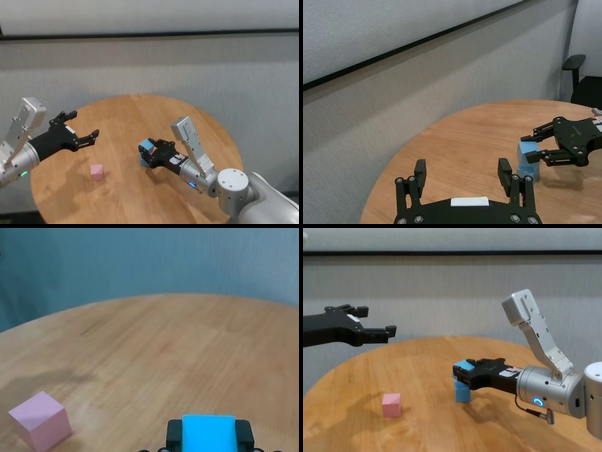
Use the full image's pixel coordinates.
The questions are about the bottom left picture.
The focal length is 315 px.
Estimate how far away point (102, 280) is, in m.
0.76
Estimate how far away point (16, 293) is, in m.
1.17
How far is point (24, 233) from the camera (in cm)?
91.5
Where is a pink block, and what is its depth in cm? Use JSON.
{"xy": [40, 420], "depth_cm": 23.2}
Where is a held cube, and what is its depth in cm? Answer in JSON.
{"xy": [208, 442], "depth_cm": 15.4}
